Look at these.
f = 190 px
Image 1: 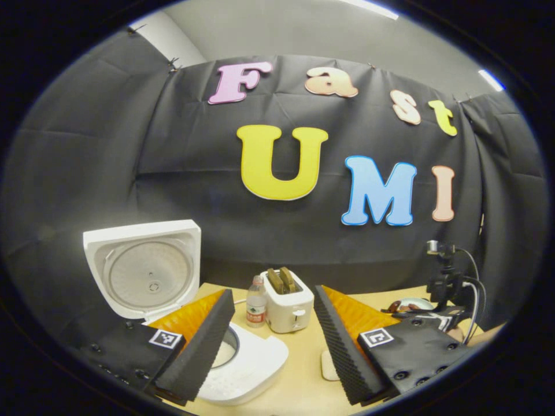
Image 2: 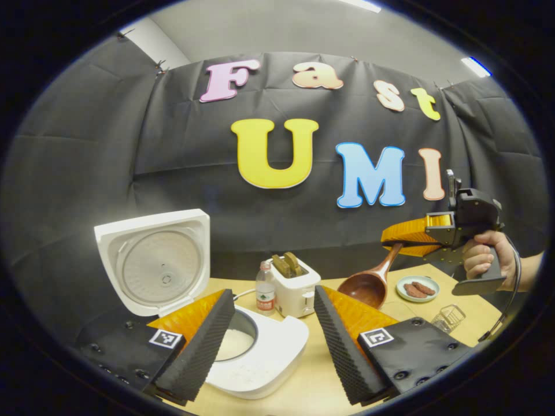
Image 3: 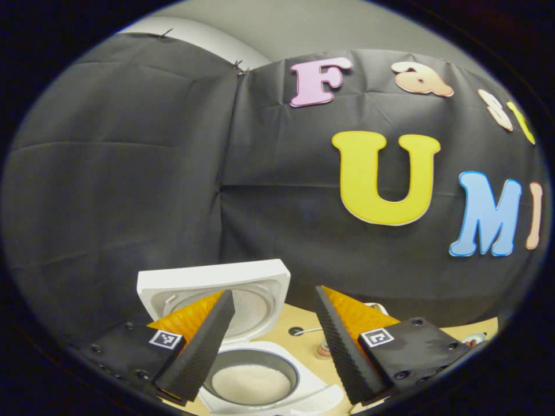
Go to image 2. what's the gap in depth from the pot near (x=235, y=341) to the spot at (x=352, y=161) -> Approximately 15.0 inches
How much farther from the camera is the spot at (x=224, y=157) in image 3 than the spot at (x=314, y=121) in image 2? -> 4.7 inches
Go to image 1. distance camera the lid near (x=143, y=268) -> Approximately 11.0 inches
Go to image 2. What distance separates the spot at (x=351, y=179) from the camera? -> Approximately 29.8 inches
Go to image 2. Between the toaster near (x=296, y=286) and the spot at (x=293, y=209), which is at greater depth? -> The spot at (x=293, y=209)
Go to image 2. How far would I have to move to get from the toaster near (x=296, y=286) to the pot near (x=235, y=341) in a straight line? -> Approximately 10.5 inches
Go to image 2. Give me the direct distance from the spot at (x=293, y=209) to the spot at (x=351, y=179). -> Approximately 11.6 inches
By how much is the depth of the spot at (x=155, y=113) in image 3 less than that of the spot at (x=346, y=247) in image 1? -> 9.1 inches
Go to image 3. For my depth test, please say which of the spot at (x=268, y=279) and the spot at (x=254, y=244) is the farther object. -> The spot at (x=254, y=244)
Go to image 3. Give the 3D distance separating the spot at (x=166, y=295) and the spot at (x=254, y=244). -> Approximately 23.9 inches
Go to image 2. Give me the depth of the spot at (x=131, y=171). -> Approximately 25.7 inches
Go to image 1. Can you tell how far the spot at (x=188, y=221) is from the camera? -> Approximately 15.3 inches
